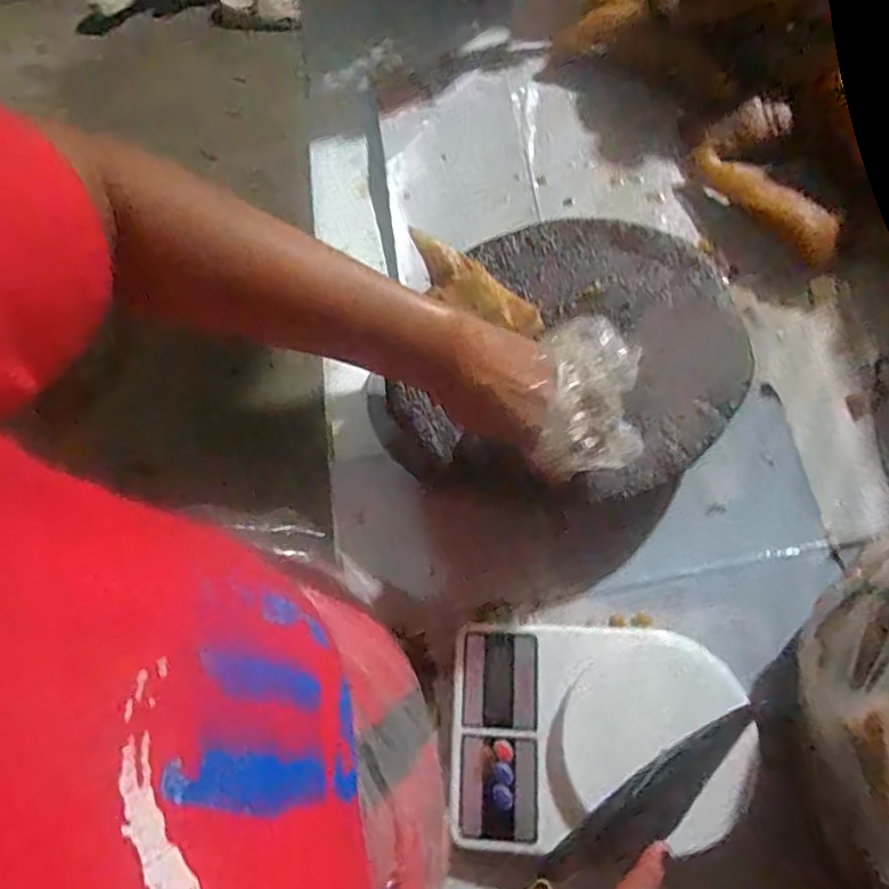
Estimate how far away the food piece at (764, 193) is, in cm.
60.9
